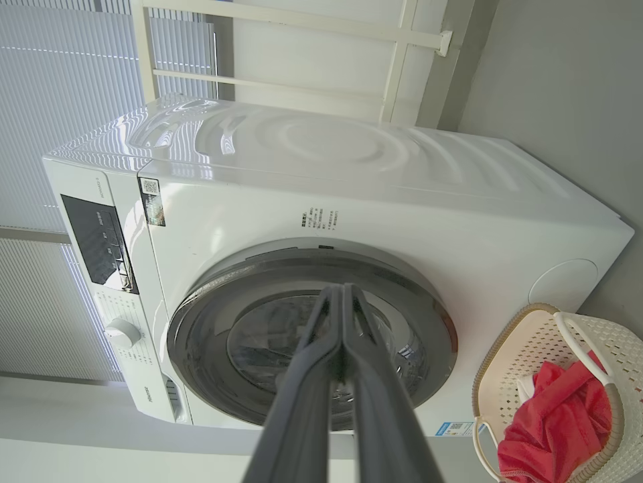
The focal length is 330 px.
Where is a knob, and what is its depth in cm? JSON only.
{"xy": [121, 333], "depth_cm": 52.2}
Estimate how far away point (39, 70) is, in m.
1.07
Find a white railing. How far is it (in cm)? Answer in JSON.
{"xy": [398, 34], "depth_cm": 97.1}
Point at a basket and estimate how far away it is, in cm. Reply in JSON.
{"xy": [624, 359], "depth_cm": 35.5}
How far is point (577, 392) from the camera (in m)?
0.40
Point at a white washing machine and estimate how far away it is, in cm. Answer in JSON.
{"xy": [238, 203], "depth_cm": 41.4}
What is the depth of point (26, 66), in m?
1.06
